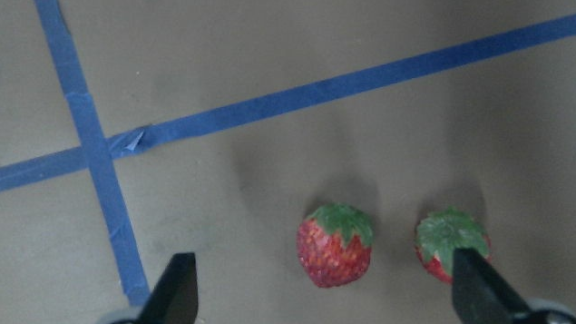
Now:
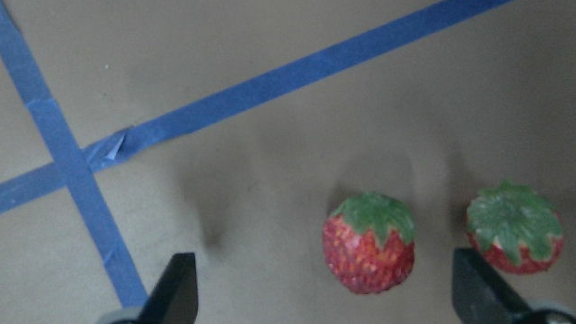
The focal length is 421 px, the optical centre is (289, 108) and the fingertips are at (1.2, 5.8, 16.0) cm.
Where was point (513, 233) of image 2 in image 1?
[450, 249]
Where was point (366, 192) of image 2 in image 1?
[338, 203]
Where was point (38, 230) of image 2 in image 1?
[59, 202]
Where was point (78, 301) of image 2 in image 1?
[83, 267]
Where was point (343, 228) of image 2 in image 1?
[316, 229]
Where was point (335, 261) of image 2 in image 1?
[306, 255]
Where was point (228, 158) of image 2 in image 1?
[227, 161]
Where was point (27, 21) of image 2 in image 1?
[77, 26]
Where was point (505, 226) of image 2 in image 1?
[445, 243]
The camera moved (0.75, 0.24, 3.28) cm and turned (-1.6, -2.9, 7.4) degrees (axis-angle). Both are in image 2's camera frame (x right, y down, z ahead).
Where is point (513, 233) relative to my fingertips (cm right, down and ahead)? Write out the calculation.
Match in image 1: (450, 249)
Lens distortion: small
With the camera's turn undone = (450, 249) rotated by (1.6, 2.9, -7.4) degrees = (490, 216)
Parallax in x = 490 − 513 = -23 px
Pixels from centre = 490 − 289 = 201 px
Depth = (focal length × move right − pixels from centre × move ahead) / parallax = (421 × 0.75 − 201 × 3.28) / (-23) = (315.75 − 659.28) / (-23) = -343.53 / (-23) = 14.9 cm
Right of the camera = (x − centre x) × depth / focal length = (513 − 289) × 14.9 / 421 = 7.9 cm
Down from the camera = (y − centre y) × depth / focal length = (233 − 108) × 14.9 / 421 = 4.4 cm
Offset = (right, down, depth) − fingertips = (7.9, 4.4, 14.9) − (1.2, 5.8, 16.0) = (6.7, -1.4, -1.1) cm
Would the fingertips close on that exact spot? no
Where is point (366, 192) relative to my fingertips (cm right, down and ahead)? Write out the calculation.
Match in image 1: (338, 203)
Lens distortion: small
With the camera's turn undone = (338, 203) rotated by (1.6, 2.9, -7.4) degrees = (370, 183)
Parallax in y = 183 − 192 = -9 px, too small to triangulate
Depth by eye ≈ 15.3 cm
Right of the camera = (x − centre x) × depth / focal length = (366 − 289) × 15.3 / 421 = 2.8 cm
Down from the camera = (y − centre y) × depth / focal length = (192 − 108) × 15.3 / 421 = 3.1 cm
Offset = (right, down, depth) − fingertips = (2.8, 3.1, 15.3) − (1.2, 5.8, 16.0) = (1.6, -2.7, -0.7) cm
Would the fingertips close on that exact spot? no
